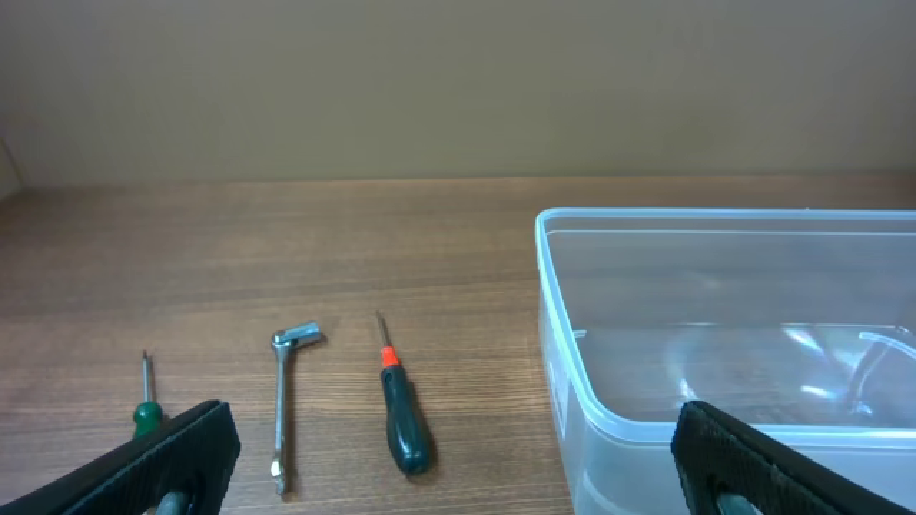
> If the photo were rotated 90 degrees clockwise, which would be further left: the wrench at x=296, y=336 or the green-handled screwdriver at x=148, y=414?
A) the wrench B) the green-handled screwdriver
B
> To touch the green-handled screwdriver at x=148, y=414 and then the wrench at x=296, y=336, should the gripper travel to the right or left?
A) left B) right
B
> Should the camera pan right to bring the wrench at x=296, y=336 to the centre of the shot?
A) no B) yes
A
